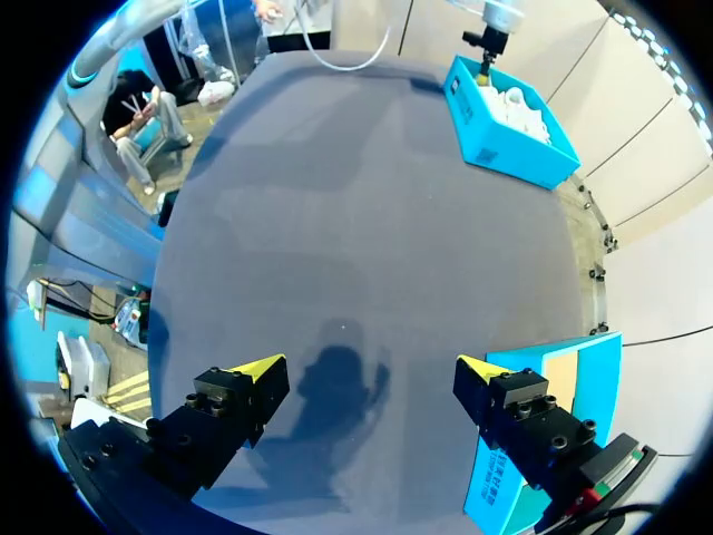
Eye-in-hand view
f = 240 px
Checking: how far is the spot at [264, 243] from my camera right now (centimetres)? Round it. 37 centimetres
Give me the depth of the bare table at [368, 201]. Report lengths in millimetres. 407 millimetres
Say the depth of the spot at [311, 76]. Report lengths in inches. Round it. 20 inches
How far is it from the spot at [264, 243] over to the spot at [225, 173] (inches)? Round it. 8 inches
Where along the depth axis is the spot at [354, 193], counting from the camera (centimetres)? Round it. 41 centimetres
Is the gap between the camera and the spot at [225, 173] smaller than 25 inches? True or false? true
